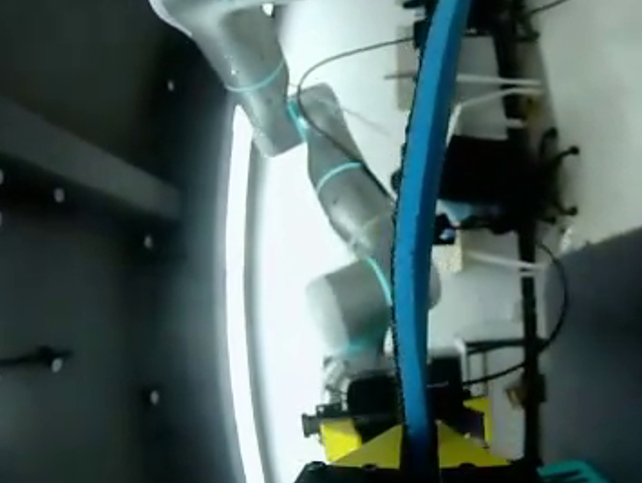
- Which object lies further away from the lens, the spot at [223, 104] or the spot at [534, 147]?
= spot at [223, 104]
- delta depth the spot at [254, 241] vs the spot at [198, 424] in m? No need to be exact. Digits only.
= 0.5
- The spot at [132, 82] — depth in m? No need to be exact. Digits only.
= 2.9
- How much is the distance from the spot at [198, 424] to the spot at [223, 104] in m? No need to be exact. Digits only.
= 2.9
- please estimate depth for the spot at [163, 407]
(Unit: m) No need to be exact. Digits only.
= 3.0
